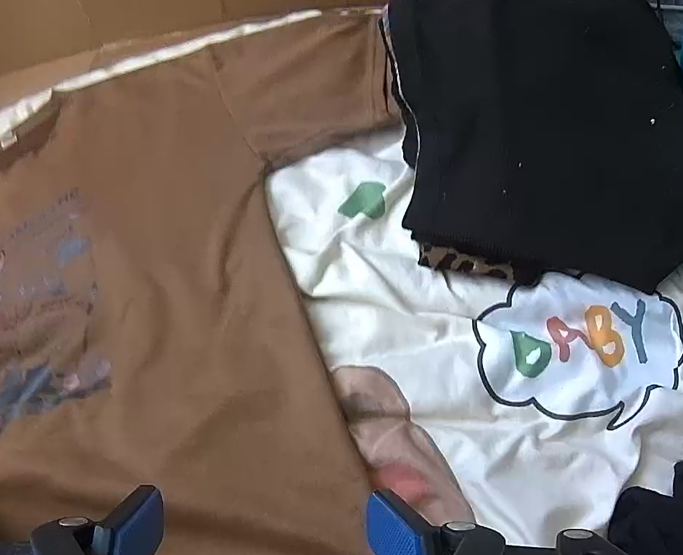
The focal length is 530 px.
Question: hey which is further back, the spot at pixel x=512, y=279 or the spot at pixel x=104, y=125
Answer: The spot at pixel x=104, y=125

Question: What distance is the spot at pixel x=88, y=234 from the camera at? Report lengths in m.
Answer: ~0.501 meters

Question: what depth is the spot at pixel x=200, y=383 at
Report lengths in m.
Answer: ~0.393 meters

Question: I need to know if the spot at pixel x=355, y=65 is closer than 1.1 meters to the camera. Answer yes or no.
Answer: Yes

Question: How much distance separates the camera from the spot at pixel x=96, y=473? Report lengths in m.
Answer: ~0.370 meters

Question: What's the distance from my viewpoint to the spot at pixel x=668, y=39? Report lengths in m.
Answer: ~0.416 meters

